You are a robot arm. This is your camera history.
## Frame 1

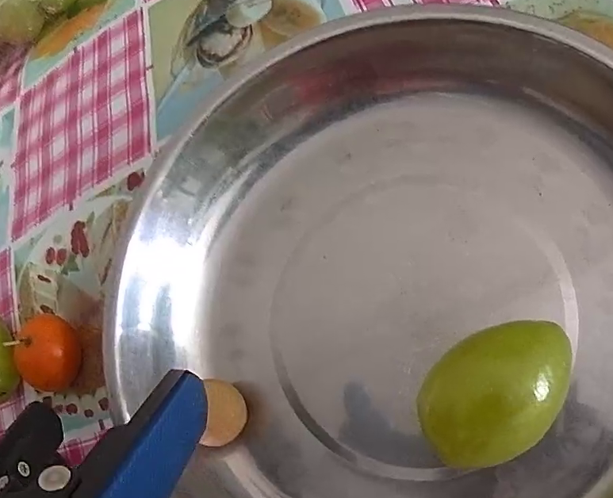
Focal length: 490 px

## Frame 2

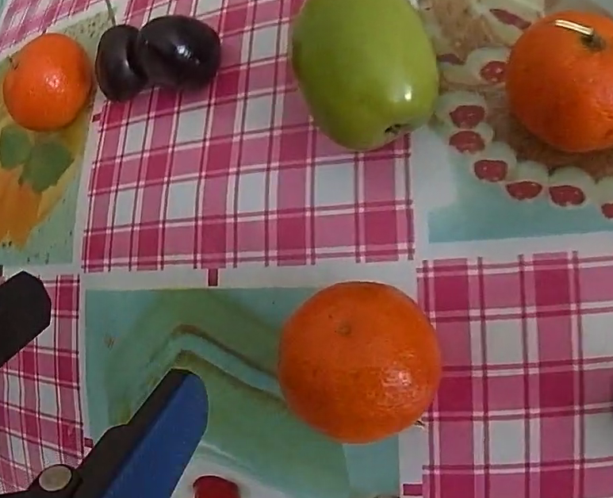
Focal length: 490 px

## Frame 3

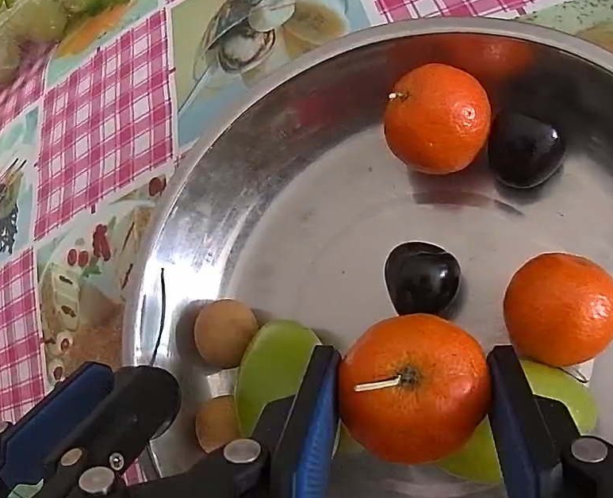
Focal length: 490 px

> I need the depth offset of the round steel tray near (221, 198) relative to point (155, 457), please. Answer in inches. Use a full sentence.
Measured from the camera, the round steel tray near (221, 198) sits behind point (155, 457) by 1.3 inches.
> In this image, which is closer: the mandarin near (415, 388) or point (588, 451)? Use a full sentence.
The nearer to the camera, of the mandarin near (415, 388) and point (588, 451), is point (588, 451).
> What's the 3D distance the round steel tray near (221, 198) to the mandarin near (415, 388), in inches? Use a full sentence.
The Euclidean distance from the round steel tray near (221, 198) to the mandarin near (415, 388) measures 5.0 inches.
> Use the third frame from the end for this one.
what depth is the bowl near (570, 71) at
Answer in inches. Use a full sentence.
From the lens, the bowl near (570, 71) is about 5.9 inches away.
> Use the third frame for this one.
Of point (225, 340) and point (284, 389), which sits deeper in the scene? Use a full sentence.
Between point (284, 389) and point (225, 340), the one that lies farther from the camera is point (225, 340).
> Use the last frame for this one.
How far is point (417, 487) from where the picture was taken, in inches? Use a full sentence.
The camera sees point (417, 487) at a depth of 6.1 inches.
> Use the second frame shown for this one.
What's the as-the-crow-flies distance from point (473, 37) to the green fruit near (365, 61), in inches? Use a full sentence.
The Euclidean distance from point (473, 37) to the green fruit near (365, 61) measures 1.8 inches.
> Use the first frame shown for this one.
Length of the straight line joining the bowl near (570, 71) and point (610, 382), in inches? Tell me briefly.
Straight-line distance, the bowl near (570, 71) to point (610, 382): 4.5 inches.
